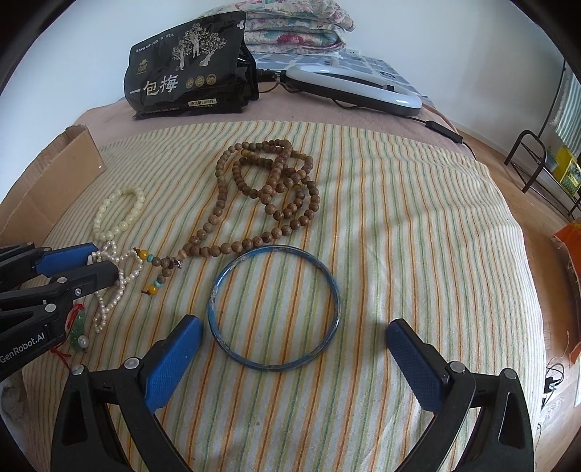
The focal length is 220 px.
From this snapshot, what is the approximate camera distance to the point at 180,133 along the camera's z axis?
213 mm

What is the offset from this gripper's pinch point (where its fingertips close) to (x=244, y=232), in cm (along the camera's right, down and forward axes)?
(-3.1, -4.9, 0.9)

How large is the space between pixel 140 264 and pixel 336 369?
13.5cm

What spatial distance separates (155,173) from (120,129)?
23.3cm

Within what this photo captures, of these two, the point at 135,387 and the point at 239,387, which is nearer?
the point at 135,387

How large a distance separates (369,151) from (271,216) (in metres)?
0.126

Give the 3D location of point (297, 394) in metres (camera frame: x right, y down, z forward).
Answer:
(0.003, 0.068, 0.092)

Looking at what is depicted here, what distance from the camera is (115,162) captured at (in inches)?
7.53

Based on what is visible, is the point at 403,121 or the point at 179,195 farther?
the point at 403,121

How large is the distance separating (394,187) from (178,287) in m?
0.175

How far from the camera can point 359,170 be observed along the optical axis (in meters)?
0.173

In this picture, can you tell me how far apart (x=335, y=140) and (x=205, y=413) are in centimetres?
24.0

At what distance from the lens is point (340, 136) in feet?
0.679

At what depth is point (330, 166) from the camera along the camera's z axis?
0.571ft

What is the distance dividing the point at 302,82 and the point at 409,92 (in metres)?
0.225

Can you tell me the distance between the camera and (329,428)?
8.1 centimetres

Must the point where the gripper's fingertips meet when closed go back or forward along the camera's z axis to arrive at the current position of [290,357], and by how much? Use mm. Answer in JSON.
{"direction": "back", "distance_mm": 28}

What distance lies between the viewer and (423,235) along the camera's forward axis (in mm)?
141

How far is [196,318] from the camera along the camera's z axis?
0.330 feet

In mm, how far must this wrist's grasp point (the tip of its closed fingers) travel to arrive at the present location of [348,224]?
67

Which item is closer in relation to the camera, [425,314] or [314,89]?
[425,314]

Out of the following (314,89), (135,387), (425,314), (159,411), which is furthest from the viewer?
(314,89)

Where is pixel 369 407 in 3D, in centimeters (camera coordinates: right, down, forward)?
(3.8, 7.7, 8.7)

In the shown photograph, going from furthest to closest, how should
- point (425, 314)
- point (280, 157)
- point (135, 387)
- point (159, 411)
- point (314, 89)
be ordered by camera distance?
point (314, 89)
point (280, 157)
point (425, 314)
point (159, 411)
point (135, 387)

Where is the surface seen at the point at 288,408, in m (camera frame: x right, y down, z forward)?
(-0.002, 0.074, 0.087)

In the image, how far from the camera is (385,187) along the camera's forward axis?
6.51 inches

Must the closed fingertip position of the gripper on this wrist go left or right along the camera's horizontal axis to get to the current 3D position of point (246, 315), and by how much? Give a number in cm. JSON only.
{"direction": "left", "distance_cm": 2.5}
